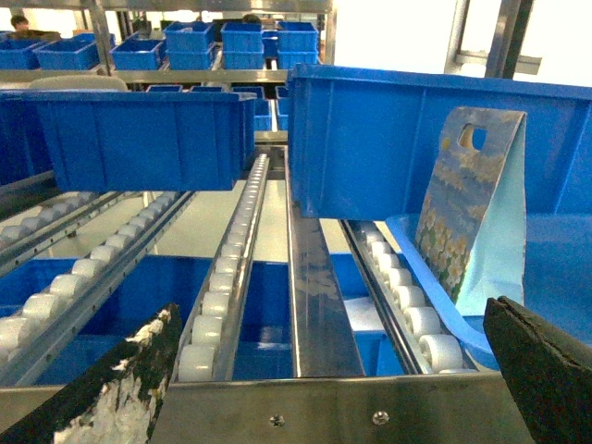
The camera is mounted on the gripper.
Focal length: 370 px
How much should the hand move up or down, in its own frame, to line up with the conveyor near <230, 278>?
down: 162 mm
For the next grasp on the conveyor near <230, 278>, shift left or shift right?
left
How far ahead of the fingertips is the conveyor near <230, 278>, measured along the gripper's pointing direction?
approx. 220 mm
